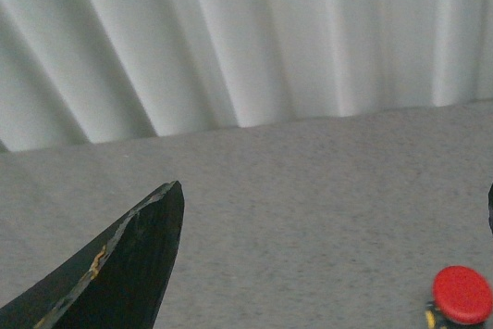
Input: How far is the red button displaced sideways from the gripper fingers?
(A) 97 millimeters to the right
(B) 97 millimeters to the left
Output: A
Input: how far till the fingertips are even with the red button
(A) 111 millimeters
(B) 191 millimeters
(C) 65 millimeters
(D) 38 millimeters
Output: C
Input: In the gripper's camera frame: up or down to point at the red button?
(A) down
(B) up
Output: A
